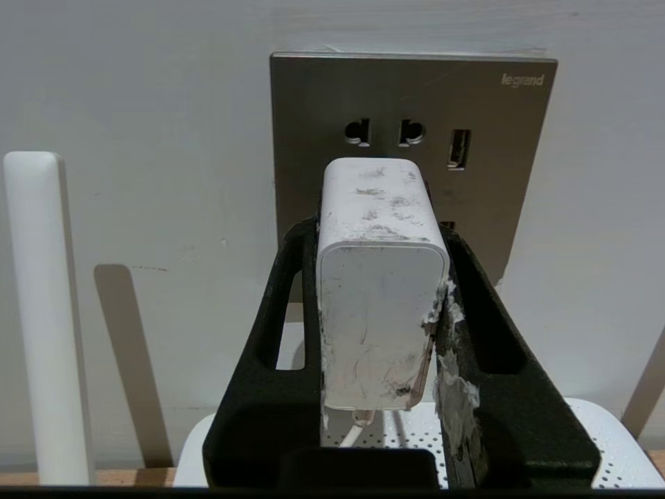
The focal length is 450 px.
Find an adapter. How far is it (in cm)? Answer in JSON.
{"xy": [382, 276], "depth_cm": 8.6}
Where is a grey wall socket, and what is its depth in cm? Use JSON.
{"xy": [409, 111], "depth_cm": 12.9}
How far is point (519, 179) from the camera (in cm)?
14.2
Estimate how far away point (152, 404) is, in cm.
21.1
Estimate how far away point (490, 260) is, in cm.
15.7
